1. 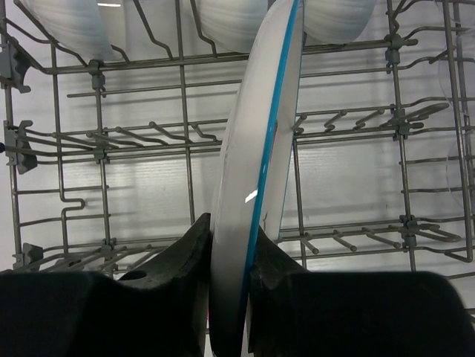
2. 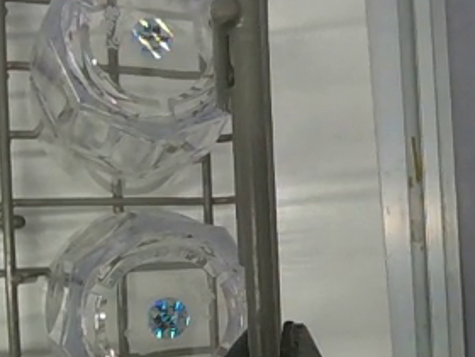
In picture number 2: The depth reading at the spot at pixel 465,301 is 349 millimeters.
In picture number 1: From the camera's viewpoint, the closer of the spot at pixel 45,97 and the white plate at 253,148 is the white plate at 253,148.
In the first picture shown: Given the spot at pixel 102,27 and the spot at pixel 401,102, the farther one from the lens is the spot at pixel 401,102.
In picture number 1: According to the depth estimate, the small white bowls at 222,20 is 231 millimeters from the camera.
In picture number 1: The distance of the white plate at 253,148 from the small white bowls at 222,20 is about 184 millimeters.
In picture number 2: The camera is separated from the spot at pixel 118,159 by 260 millimeters.
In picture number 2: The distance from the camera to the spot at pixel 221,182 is 322 millimeters.
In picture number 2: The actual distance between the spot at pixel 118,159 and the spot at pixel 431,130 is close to 177 millimeters.
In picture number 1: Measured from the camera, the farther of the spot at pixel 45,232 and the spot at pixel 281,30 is the spot at pixel 45,232.
